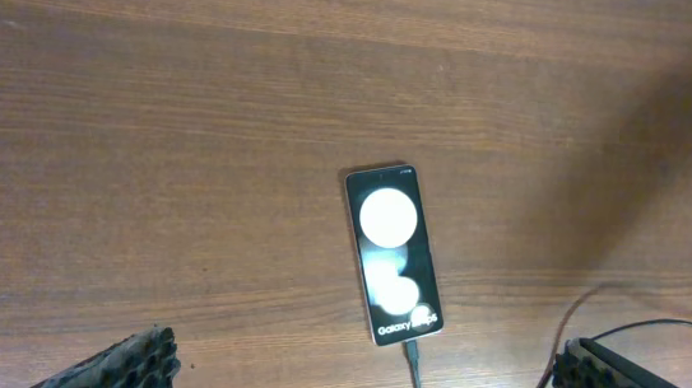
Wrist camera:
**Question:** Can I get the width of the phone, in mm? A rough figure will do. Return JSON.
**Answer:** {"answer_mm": 71}

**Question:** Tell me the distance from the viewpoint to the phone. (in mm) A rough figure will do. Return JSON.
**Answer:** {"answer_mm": 396}

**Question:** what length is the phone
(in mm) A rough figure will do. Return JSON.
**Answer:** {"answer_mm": 167}

